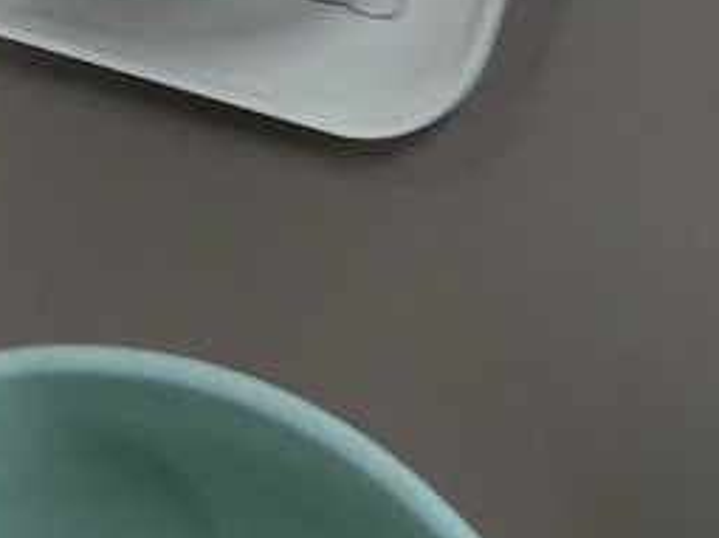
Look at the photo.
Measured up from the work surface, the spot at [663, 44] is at 0.0 inches.
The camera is 14.4 inches above the work surface.
